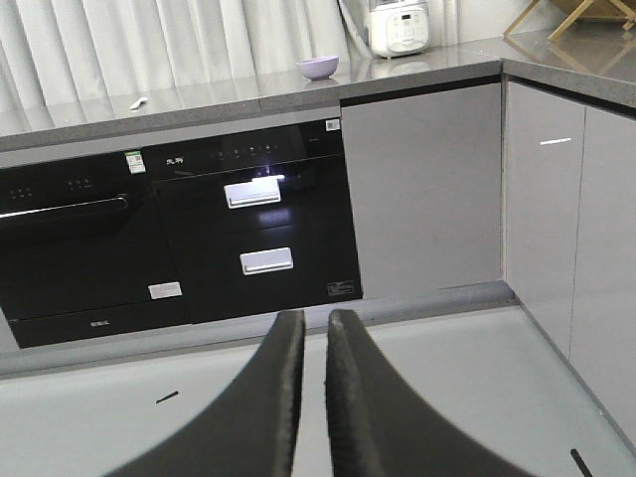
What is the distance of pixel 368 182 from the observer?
149.0 centimetres

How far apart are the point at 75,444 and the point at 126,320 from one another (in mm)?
401

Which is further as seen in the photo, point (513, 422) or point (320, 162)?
point (320, 162)

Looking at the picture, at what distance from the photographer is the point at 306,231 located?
61.10 inches

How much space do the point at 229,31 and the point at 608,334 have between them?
1589mm

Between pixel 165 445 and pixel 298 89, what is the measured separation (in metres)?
1.385

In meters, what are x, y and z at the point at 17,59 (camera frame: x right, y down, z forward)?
(-1.160, -0.637, 1.929)

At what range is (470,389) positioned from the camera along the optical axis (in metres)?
1.345

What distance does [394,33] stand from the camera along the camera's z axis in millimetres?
1711

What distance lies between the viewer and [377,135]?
1433 mm

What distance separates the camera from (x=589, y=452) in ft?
3.656

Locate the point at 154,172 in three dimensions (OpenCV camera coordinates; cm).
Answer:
(-47.7, -14.9, 145.9)

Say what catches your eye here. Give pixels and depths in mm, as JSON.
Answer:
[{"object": "spoon", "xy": [139, 102], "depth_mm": 1574}, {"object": "bowl", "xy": [318, 68], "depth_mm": 1480}]

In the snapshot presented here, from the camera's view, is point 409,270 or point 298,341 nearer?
point 298,341

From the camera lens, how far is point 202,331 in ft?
5.567

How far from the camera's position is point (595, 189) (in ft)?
3.333

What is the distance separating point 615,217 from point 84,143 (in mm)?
1337

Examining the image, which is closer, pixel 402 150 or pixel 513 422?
pixel 513 422
